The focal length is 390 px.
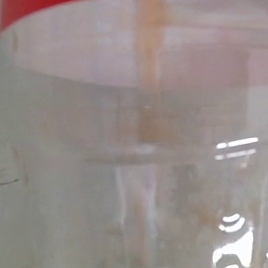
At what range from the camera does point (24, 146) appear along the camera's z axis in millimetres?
125

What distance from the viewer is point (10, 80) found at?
0.13m

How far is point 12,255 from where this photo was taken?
120 millimetres

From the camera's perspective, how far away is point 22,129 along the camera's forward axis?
0.12 metres

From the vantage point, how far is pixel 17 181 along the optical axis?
124 mm

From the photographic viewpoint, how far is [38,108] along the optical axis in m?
0.12

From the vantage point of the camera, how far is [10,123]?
126 millimetres
